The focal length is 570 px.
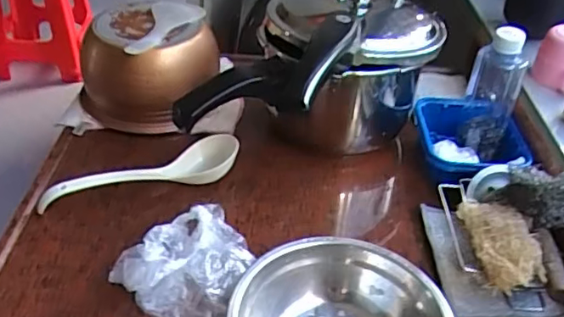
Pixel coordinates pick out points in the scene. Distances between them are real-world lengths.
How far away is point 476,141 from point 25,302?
54.2 centimetres

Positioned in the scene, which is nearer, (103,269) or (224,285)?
(224,285)

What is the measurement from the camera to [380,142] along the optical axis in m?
0.73

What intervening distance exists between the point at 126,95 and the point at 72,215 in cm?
19.3

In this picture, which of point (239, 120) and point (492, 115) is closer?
point (492, 115)

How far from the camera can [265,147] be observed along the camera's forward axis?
0.79 metres

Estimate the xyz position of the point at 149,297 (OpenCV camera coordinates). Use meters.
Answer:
(-0.125, 0.132, 0.544)

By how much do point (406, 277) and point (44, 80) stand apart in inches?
89.04

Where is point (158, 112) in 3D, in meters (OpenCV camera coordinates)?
(-0.159, -0.059, 0.737)

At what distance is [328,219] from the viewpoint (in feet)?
2.16

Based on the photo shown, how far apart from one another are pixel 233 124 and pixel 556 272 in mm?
466

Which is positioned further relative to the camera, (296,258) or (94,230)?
(94,230)

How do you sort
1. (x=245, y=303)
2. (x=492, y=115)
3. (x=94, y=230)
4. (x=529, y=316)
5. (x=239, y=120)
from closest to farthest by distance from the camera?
(x=245, y=303)
(x=529, y=316)
(x=94, y=230)
(x=492, y=115)
(x=239, y=120)

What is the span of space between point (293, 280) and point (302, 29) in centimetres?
29.0

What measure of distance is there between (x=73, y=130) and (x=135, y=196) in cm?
15.8

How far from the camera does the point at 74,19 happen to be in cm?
254.8

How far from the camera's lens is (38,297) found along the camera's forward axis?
55.1 cm

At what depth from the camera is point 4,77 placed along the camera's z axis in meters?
2.48

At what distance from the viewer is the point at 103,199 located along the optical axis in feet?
2.20

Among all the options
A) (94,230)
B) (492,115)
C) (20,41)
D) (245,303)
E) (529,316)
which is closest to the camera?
(245,303)

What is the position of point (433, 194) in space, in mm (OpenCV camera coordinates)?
(177, 42, 669)

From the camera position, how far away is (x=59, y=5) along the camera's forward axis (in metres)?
2.42

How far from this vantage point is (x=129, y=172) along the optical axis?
0.66 meters
